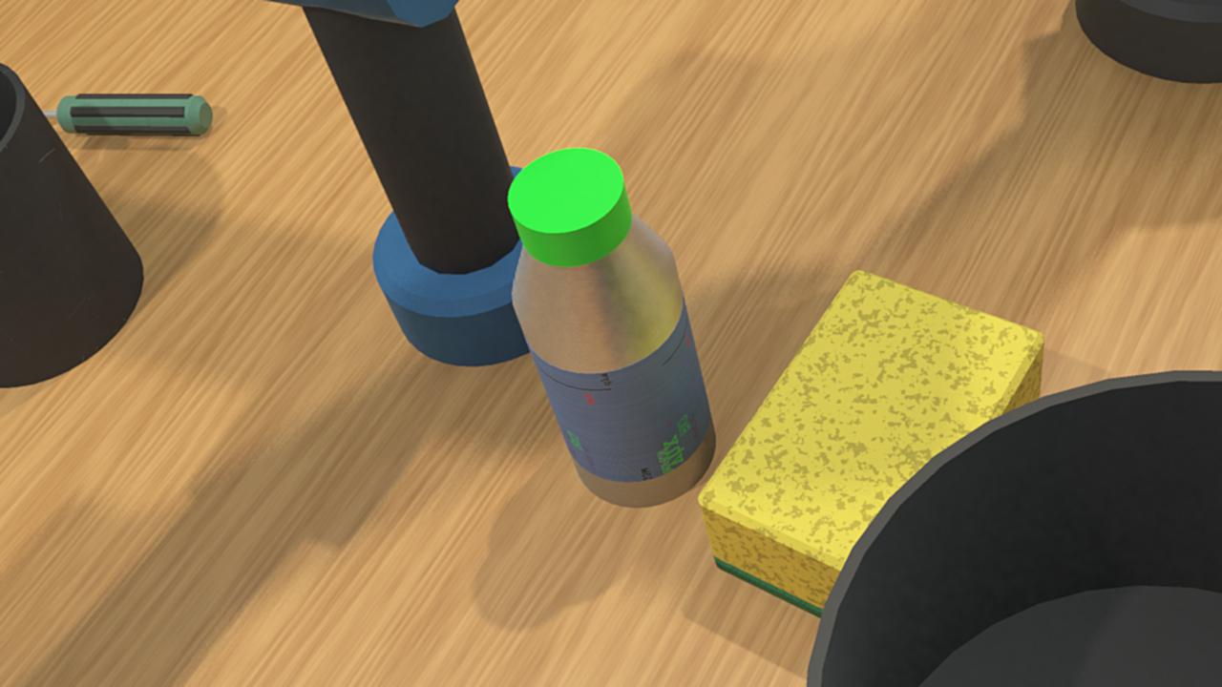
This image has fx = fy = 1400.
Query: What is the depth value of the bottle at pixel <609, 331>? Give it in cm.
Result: 36.7 centimetres
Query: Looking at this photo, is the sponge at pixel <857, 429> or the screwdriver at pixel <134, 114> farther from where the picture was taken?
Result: The screwdriver
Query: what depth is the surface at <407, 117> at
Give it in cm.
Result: 40.6 centimetres
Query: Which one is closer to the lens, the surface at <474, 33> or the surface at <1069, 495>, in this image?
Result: The surface at <1069, 495>
